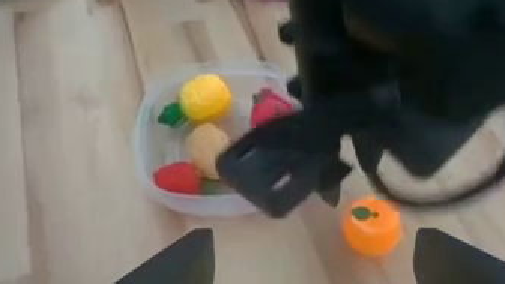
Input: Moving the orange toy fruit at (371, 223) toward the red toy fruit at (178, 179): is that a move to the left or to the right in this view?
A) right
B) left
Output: B
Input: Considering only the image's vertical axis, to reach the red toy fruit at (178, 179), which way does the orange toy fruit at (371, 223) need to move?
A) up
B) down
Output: A
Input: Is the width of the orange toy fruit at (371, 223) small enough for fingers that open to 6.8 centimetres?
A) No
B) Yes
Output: B
